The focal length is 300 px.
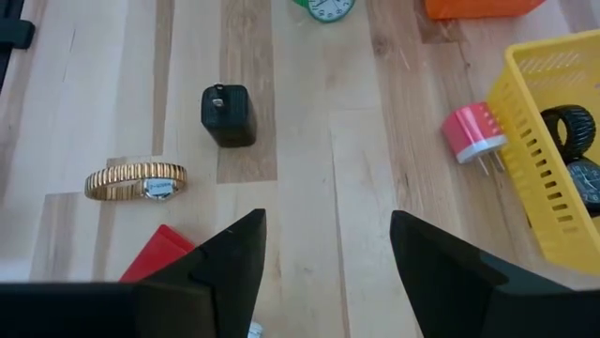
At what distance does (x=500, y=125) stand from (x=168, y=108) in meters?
0.25

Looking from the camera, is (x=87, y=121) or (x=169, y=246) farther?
(x=87, y=121)

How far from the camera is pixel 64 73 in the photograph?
0.861ft

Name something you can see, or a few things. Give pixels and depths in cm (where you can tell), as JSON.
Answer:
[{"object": "red block", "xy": [160, 253], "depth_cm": 20.1}, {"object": "black charger", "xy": [227, 115], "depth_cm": 20.6}, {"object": "pink charger", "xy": [473, 132], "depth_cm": 21.1}, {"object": "gold watch", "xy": [136, 181]}]

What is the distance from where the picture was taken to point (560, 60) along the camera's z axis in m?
0.21

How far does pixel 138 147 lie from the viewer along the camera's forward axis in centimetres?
24.1

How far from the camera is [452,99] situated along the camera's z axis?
0.820ft

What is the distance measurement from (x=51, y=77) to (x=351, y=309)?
30.9 cm

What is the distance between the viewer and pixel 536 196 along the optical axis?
0.20m

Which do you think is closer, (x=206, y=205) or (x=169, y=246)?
(x=169, y=246)

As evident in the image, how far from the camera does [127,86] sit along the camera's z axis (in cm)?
25.8

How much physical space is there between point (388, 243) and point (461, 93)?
14.0 cm

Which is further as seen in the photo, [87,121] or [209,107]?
[87,121]

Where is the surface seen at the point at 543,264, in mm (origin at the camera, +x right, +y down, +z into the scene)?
(169, 65, 212)

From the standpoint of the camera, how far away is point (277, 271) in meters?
0.21

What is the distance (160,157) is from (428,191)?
207mm

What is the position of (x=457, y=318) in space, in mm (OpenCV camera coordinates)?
(35, 33, 68)

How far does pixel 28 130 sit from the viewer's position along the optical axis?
247 millimetres
